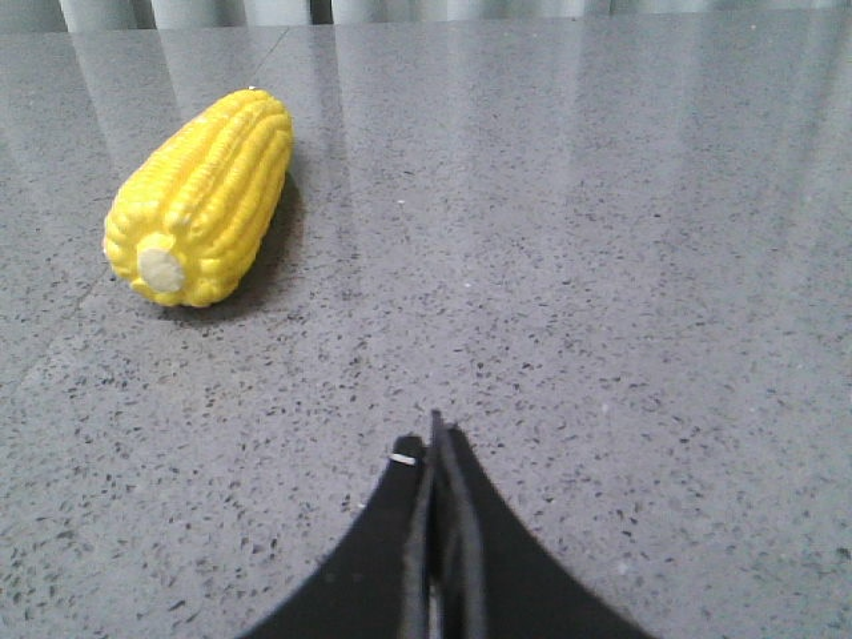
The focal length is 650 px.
How far should you strafe to line up with the corn? I need it in centimetres. Answer in a sentence.
Answer:
The lateral move that lines the hand up with the corn is 8.1 centimetres left.
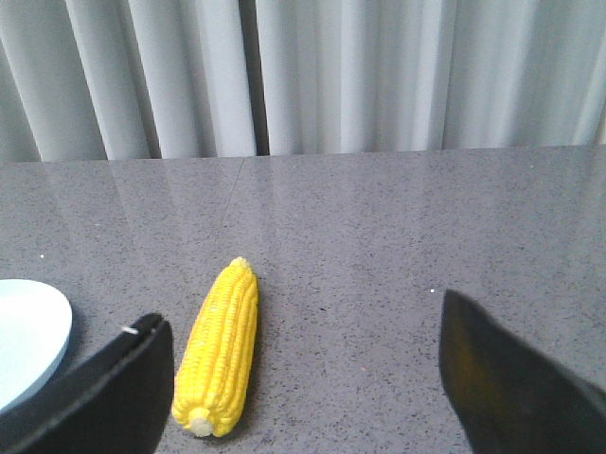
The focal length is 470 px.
How far should you strafe to line up with the corn? I need it in centimetres. Answer in a sentence.
Answer:
The lateral move that lines the hand up with the corn is 6.3 centimetres left.
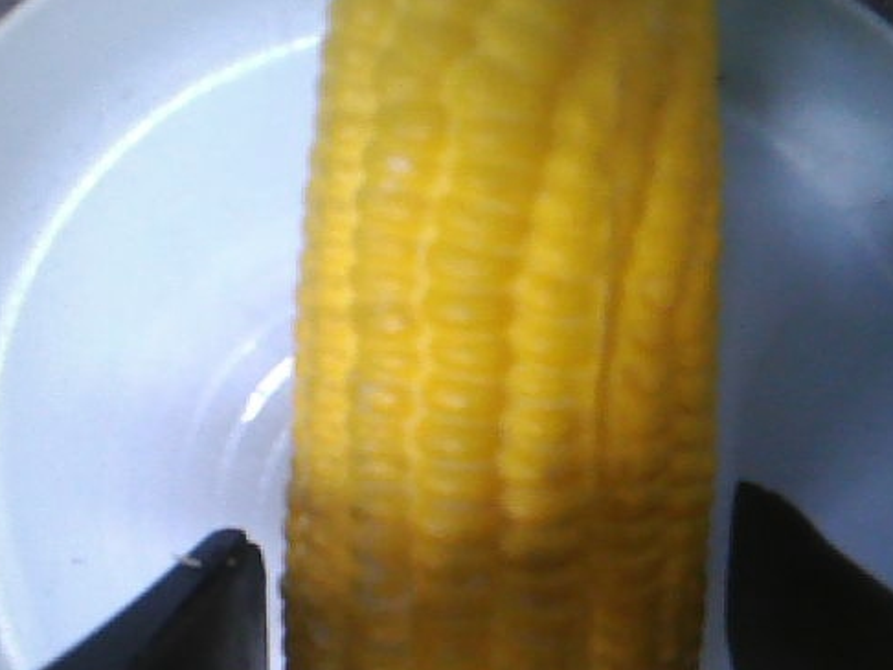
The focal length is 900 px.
How far should you strafe to line up with the corn? I need it in centimetres. Answer in a sentence.
Answer:
The lateral move that lines the hand up with the corn is 0.1 centimetres left.
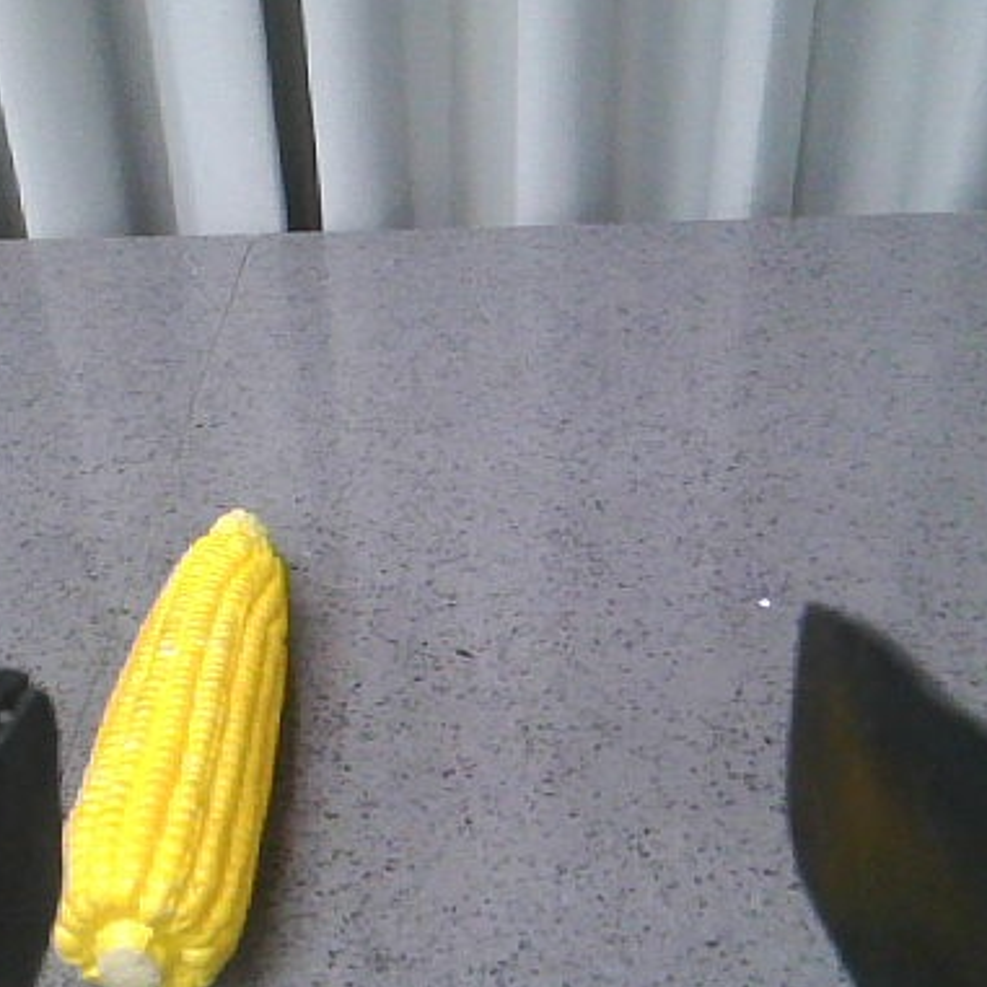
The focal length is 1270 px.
How far should you strafe to line up with the corn? I need it in centimetres. Answer in a sentence.
Answer:
The lateral move that lines the hand up with the corn is 6.4 centimetres left.
